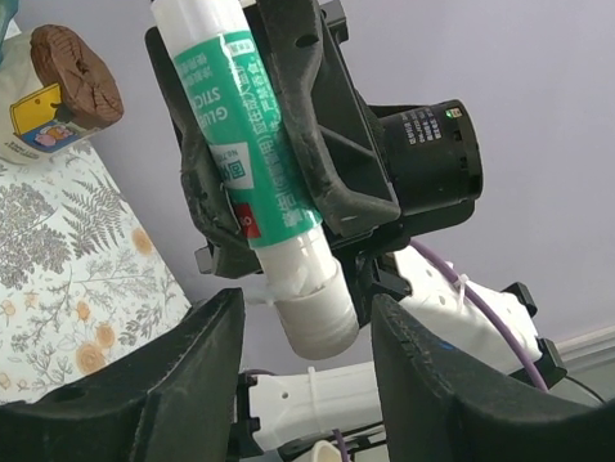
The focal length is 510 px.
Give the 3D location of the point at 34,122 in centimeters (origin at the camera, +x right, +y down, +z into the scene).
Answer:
(-27.1, -10.7, 50.1)

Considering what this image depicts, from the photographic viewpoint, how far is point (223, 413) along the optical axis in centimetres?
11.1

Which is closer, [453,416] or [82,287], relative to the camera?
[453,416]

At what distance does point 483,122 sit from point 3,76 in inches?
21.76

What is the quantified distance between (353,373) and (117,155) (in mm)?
471

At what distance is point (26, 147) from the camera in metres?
0.525

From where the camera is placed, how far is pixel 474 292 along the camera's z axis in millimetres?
392

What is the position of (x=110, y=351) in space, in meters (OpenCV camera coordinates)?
(-0.224, 0.137, 0.567)

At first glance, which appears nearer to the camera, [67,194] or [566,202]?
[67,194]

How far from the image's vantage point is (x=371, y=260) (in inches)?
12.08

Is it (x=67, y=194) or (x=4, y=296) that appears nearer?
(x=4, y=296)

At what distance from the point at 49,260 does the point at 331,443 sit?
568 mm

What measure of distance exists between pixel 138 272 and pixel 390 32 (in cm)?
45.1

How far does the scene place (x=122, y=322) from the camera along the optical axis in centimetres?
60.8

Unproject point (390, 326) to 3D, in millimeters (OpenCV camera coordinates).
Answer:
(19, 21, 113)

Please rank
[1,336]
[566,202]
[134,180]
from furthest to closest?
[134,180], [566,202], [1,336]

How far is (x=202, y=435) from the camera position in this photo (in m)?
0.092

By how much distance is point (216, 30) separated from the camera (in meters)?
0.110

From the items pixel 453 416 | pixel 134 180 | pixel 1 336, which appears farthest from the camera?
pixel 134 180

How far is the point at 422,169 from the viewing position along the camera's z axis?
0.256m

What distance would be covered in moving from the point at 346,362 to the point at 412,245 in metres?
0.506

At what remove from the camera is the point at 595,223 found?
0.696m

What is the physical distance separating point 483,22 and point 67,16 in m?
0.540
